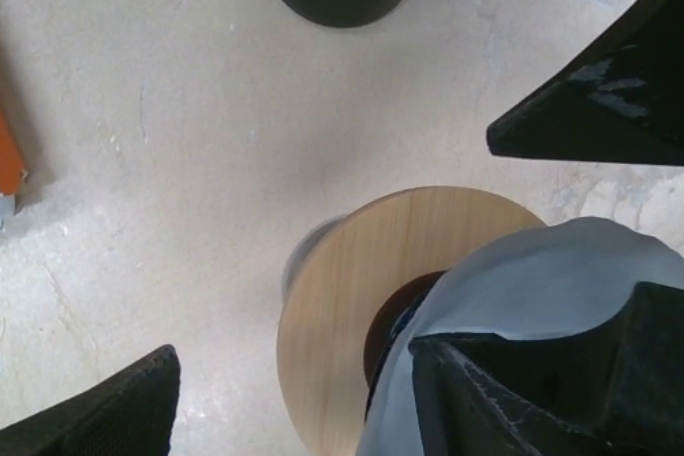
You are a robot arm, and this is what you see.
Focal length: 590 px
Would a move to the left bring the gripper in line with the round wooden collar at (419, 228)?
A. No
B. Yes
A
With 0.031 m more along my pointing direction, would I still be short of the round wooden collar at (419, 228)?
A. Yes
B. No
A
